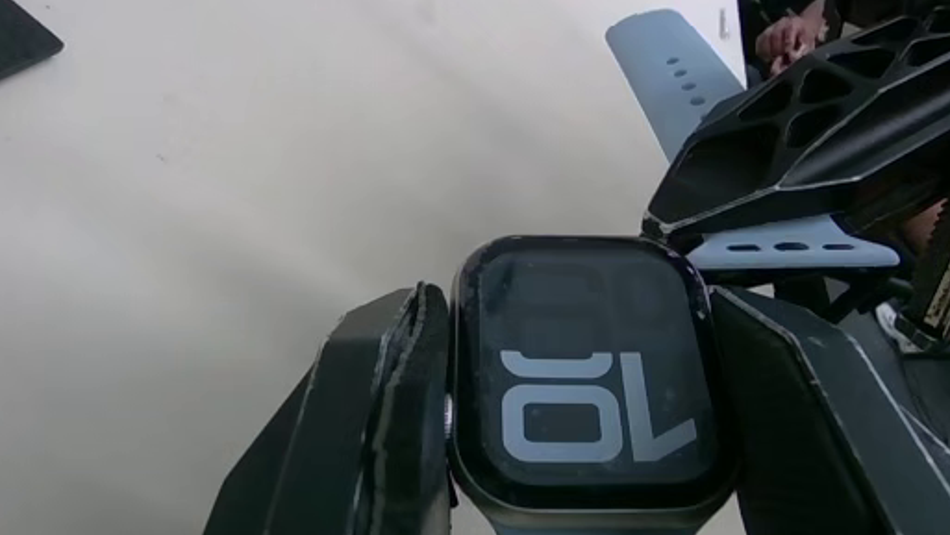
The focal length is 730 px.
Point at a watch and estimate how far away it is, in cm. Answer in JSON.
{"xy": [589, 447], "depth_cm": 8.0}
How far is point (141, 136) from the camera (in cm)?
15.5
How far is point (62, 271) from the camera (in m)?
0.130
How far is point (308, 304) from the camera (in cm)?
16.1
